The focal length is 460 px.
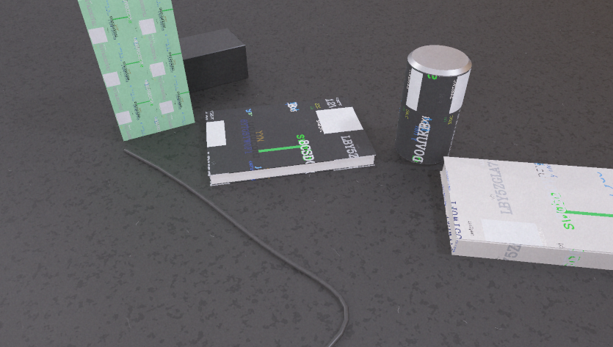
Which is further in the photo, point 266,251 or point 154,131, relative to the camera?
point 154,131

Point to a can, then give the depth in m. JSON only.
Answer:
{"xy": [431, 103], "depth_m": 0.479}

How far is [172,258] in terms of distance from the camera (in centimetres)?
43.2

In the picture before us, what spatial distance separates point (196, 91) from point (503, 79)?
458 millimetres

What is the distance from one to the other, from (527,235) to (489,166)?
0.099 metres

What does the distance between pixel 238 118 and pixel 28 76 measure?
367 millimetres

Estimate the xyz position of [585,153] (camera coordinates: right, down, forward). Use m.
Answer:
(0.336, -0.024, 0.551)

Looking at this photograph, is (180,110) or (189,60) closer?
(180,110)

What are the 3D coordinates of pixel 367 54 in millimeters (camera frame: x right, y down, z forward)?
(100, -196, 755)

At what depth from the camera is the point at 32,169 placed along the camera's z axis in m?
0.532

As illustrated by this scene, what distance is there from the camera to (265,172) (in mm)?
513

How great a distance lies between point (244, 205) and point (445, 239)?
0.208 metres

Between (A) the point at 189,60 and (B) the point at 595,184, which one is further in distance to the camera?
(A) the point at 189,60

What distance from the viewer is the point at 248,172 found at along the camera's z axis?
20.03 inches

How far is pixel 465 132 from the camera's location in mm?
586

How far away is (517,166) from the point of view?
49.9 cm

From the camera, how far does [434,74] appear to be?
0.459m

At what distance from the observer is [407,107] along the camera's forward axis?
50.2 centimetres

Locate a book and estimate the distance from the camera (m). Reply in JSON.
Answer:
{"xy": [532, 212], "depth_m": 0.445}
